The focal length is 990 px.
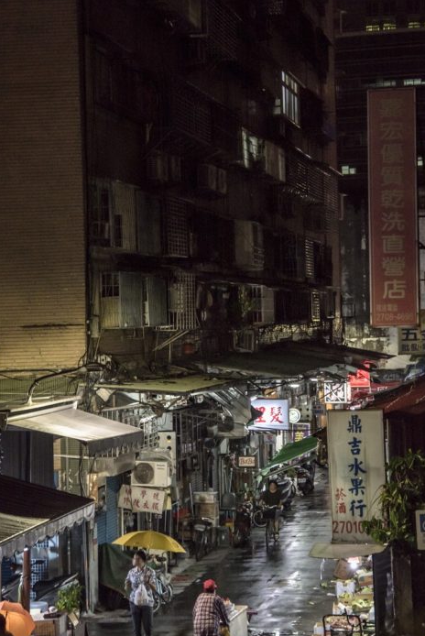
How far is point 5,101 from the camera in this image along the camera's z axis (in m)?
23.3

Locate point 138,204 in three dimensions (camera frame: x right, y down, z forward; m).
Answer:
(-1.90, -2.91, 25.41)

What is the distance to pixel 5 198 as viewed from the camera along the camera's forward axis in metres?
23.5

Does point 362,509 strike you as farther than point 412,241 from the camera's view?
No

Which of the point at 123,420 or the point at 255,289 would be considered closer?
the point at 123,420

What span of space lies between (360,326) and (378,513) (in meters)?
47.1

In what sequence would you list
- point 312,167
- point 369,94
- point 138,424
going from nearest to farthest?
1. point 369,94
2. point 138,424
3. point 312,167

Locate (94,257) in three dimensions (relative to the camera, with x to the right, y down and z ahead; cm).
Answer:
(-278, -142, 2347)

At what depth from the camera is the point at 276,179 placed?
3874 cm

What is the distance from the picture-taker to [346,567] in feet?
70.8

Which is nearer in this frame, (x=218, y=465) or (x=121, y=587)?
(x=121, y=587)

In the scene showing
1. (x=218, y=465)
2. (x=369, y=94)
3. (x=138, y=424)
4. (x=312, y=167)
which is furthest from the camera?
(x=312, y=167)

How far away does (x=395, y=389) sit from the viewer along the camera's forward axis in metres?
29.5

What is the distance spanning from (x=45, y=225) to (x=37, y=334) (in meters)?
2.57

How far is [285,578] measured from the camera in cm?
2653

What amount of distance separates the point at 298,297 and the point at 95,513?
2208 centimetres

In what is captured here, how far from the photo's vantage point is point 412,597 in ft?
59.5

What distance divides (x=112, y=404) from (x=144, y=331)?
135 inches

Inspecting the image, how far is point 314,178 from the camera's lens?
46186mm

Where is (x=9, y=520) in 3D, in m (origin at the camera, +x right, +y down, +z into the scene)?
(-2.91, 2.90, 14.45)

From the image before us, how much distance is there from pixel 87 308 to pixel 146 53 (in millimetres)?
8000

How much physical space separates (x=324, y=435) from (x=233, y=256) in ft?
43.9

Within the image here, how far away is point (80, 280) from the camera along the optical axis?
76.0 ft
